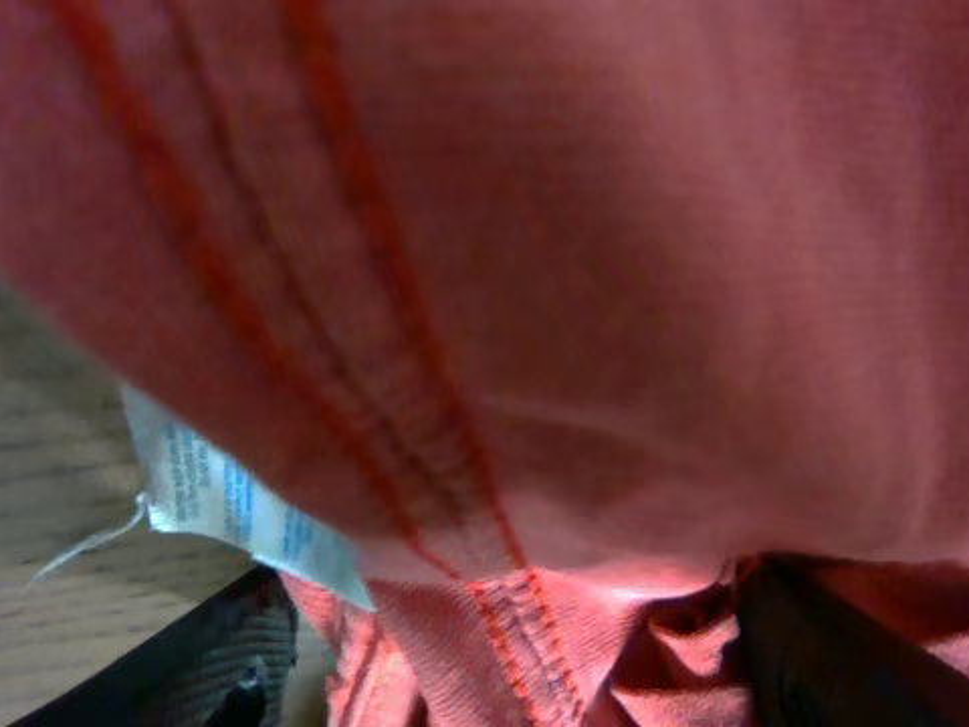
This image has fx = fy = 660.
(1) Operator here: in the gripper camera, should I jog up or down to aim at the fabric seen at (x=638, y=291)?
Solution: up
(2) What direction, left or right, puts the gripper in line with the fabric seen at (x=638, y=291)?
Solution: right
